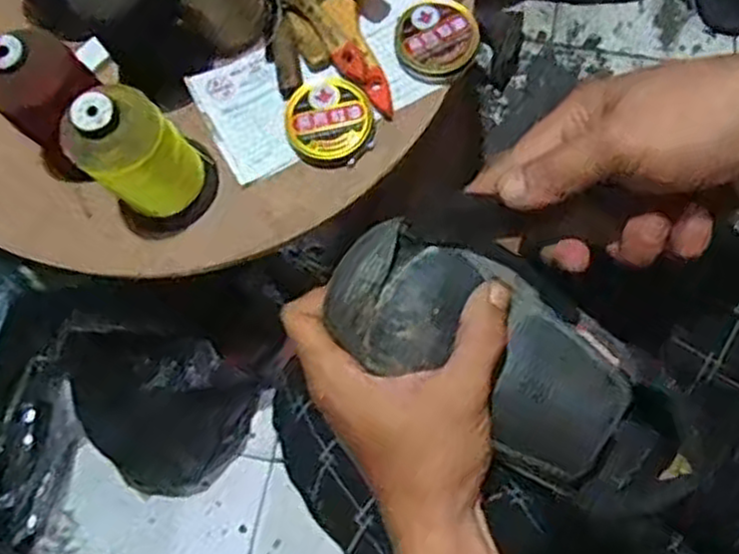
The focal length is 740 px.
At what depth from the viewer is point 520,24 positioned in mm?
965

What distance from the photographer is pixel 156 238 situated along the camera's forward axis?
24.05 inches

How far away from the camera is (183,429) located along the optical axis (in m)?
0.845

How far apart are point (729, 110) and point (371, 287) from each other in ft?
0.585

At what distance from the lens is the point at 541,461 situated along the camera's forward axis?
0.390 metres

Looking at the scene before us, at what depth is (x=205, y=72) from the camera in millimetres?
636

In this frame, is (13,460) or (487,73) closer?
(13,460)

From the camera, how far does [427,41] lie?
0.609 meters

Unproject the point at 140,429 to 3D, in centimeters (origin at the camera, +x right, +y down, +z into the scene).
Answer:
(-24.6, 16.4, 84.6)

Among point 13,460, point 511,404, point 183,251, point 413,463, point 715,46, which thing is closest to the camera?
point 413,463

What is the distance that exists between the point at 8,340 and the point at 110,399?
0.401ft

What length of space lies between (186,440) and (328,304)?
52.3 centimetres

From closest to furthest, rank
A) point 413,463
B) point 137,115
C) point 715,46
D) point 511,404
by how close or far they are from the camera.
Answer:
point 413,463, point 511,404, point 137,115, point 715,46

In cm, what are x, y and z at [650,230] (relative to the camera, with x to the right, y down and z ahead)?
(12.6, -2.1, 32.2)

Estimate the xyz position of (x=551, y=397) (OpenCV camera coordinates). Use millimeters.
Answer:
(96, 63, 386)

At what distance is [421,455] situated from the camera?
13.53 inches

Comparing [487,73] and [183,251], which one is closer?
[183,251]

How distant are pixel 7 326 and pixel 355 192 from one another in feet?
1.462

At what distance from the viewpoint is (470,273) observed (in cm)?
36.3

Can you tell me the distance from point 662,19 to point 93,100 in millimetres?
811

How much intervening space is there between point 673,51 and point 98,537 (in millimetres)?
952

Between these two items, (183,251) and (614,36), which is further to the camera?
(614,36)

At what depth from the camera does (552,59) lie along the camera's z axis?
99.1 cm
